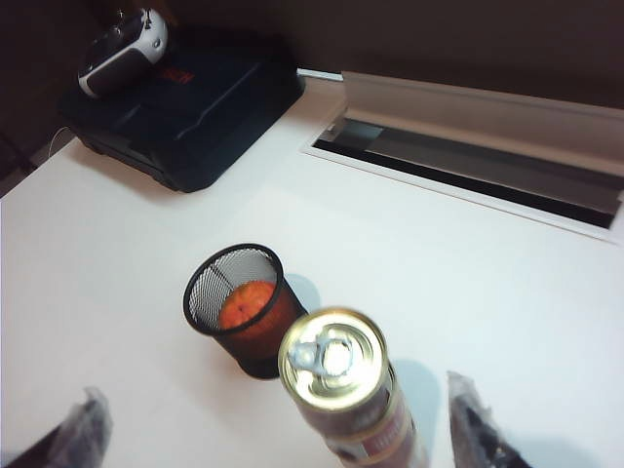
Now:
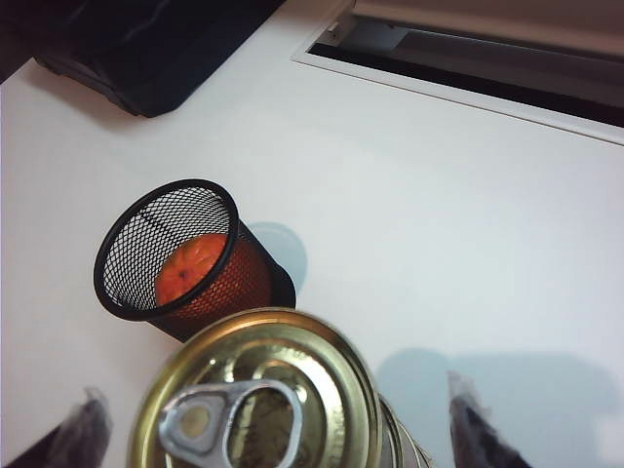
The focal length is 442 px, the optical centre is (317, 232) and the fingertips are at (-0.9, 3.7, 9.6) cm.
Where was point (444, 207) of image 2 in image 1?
[420, 264]
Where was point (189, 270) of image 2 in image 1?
[245, 305]
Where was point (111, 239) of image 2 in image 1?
[193, 283]
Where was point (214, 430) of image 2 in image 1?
[315, 356]
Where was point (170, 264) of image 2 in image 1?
[230, 301]
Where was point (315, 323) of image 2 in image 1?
[356, 313]
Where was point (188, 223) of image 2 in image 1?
[240, 274]
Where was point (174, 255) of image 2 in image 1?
[232, 296]
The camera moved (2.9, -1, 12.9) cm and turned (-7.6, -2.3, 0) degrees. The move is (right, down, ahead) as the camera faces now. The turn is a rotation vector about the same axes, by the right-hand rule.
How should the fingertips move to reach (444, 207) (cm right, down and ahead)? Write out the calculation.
In image 1: (420, 264)
Lens distortion: small
Corrected for the turn = (420, 264) rotated by (7.6, 2.3, 0) degrees = (439, 205)
Shift in x = 439 - 444 = -5 px, too small to triangulate
Estimated depth: about 32.0 cm
Right of the camera = (x - centre x) * depth / focal length = (444 - 317) * 32.0 / 442 = 9.2 cm
Down from the camera = (y - centre y) * depth / focal length = (207 - 232) * 32.0 / 442 = -1.8 cm
From the fingertips = (right, down, depth) - fingertips = (9.2, -1.8, 32.0) - (-0.9, 3.7, 9.6) = (10.1, -5.5, 22.4) cm
Between the fingers? no
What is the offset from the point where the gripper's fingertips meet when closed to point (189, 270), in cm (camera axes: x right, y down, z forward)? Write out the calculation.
In image 1: (245, 305)
Lens distortion: small
Corrected for the turn = (245, 305) rotated by (7.6, 2.3, 0) degrees = (264, 245)
Shift in x = 264 - 189 = 75 px
Pixels from centre = 264 - 317 = -53 px
Depth = (focal length * move right - pixels from centre * move ahead) / shift = (442 * 2.9 - (-53) * 12.9) / 75 = (1281.8 - (-683.7)) / 75 = 1965.5 / 75 = 26.2 cm
Right of the camera = (x - centre x) * depth / focal length = (189 - 317) * 26.2 / 442 = -7.6 cm
Down from the camera = (y - centre y) * depth / focal length = (270 - 232) * 26.2 / 442 = 2.3 cm
From the fingertips = (right, down, depth) - fingertips = (-7.6, 2.3, 26.2) - (-0.9, 3.7, 9.6) = (-6.7, -1.4, 16.6) cm
Between the fingers? no
